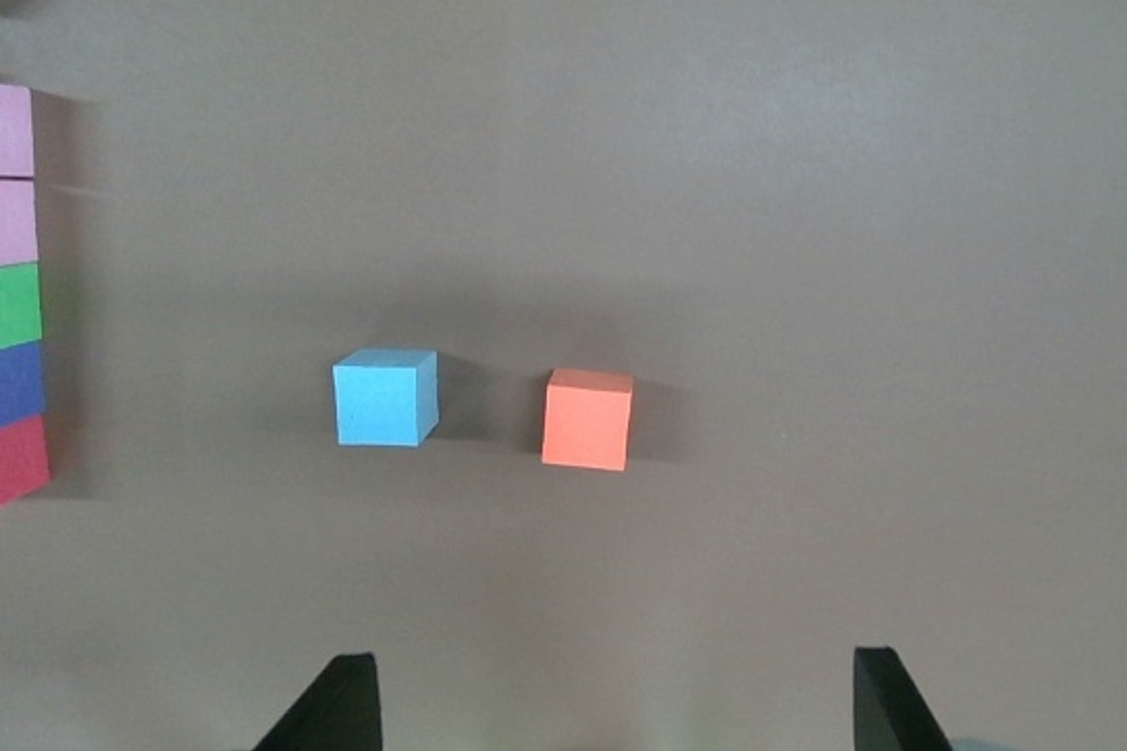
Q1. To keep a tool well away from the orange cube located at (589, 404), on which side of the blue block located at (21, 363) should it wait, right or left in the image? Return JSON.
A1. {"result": "left"}

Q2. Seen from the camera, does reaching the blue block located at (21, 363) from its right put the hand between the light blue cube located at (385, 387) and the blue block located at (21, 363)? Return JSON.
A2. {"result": "yes"}

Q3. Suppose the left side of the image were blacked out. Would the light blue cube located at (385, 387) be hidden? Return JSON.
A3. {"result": "yes"}

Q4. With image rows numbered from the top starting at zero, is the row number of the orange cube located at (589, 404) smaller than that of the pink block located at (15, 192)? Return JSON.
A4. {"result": "no"}

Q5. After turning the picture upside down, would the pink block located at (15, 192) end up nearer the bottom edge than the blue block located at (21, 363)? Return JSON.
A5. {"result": "yes"}

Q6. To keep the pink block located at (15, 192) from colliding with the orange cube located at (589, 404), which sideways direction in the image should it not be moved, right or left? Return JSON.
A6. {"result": "right"}

